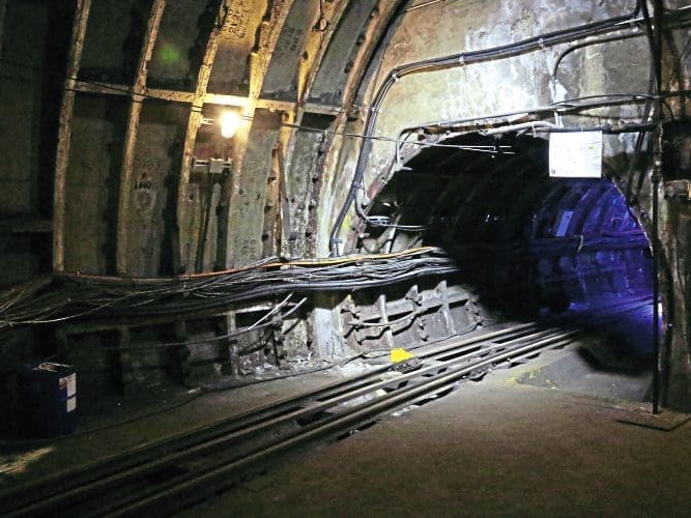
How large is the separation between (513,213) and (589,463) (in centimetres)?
800

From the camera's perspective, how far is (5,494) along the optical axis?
15.0ft

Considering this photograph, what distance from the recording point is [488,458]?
5.33 m

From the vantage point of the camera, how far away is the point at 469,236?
473 inches

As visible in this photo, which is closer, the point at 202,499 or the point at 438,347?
the point at 202,499

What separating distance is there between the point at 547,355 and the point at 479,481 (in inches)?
216

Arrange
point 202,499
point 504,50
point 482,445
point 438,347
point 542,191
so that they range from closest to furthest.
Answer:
point 202,499 → point 482,445 → point 504,50 → point 438,347 → point 542,191

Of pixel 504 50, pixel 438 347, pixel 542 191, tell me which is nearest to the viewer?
pixel 504 50

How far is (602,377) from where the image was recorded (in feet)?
32.2

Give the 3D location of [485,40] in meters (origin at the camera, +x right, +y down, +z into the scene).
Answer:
(1.88, -2.92, 8.29)

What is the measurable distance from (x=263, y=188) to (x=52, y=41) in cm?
328

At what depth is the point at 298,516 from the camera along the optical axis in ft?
14.3

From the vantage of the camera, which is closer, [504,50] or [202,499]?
[202,499]

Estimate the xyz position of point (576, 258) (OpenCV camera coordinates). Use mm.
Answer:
(5632, -12, 15038)

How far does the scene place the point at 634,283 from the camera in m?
17.0

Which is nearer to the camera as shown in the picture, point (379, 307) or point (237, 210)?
point (237, 210)

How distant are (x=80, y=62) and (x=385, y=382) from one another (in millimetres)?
4941

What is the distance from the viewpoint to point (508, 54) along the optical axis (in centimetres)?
803

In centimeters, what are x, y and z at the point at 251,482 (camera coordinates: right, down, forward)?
(-75, 177, 493)

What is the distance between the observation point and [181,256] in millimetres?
7866

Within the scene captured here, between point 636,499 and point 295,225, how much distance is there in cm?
593

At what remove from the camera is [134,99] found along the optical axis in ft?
22.3

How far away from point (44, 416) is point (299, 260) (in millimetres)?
3845
